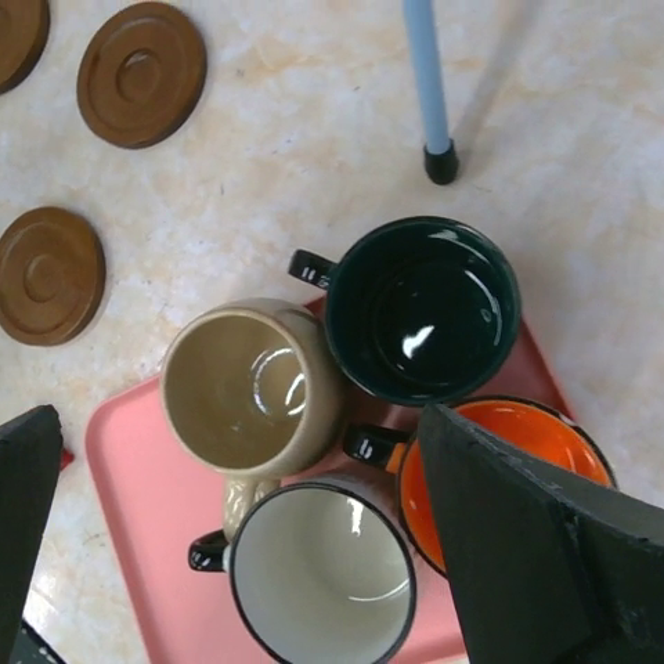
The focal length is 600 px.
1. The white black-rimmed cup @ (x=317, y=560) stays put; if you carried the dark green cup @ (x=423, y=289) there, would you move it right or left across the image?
left
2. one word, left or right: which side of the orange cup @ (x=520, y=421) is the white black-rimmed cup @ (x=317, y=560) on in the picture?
left
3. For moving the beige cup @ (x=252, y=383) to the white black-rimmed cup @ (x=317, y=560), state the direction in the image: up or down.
down
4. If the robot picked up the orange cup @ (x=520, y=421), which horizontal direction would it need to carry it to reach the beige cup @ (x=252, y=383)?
left
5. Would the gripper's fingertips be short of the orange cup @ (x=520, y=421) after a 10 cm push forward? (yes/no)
No
